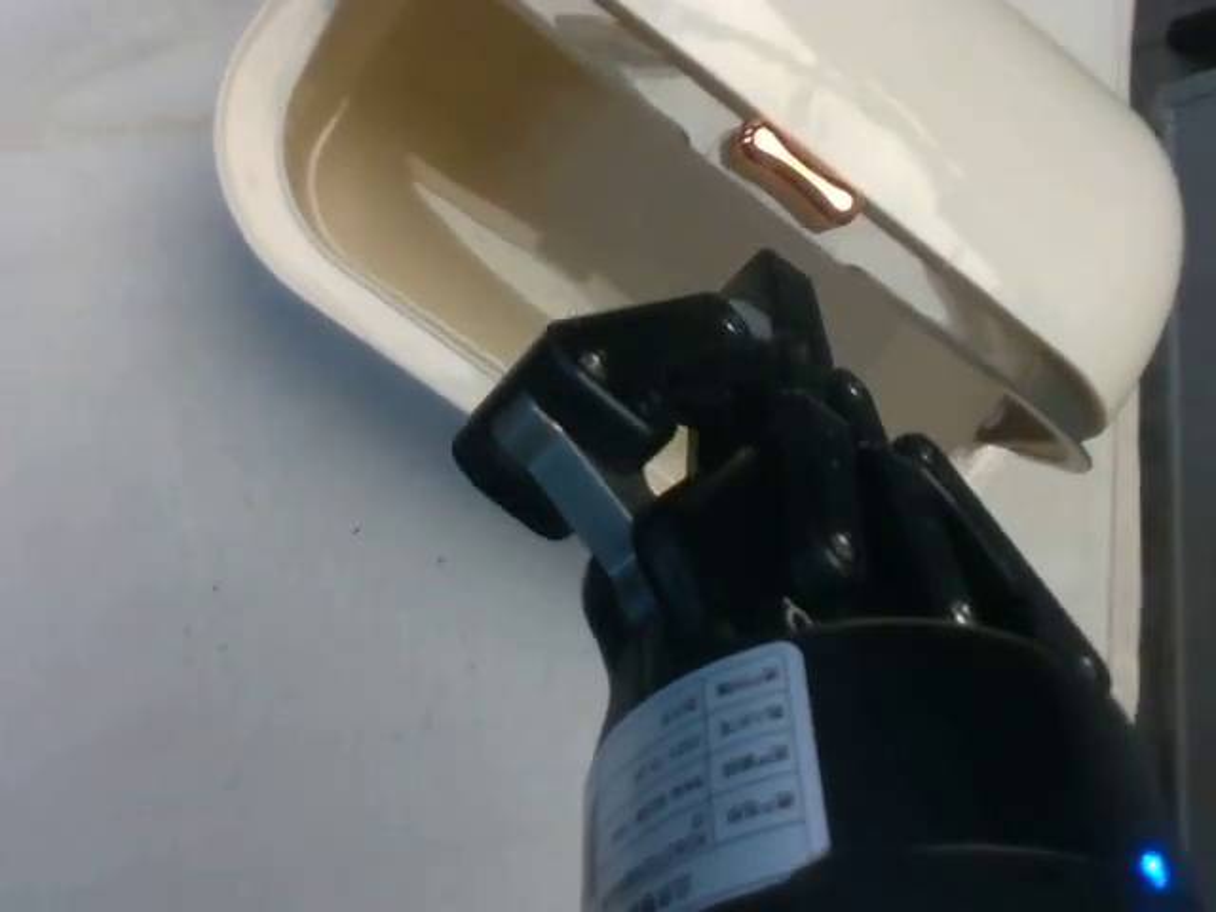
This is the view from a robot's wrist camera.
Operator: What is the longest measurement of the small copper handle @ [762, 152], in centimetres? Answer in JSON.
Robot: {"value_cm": 4.3}
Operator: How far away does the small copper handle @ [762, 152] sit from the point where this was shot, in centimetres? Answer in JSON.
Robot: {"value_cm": 34.2}
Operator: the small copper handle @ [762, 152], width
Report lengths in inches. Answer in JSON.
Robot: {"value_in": 0.6}
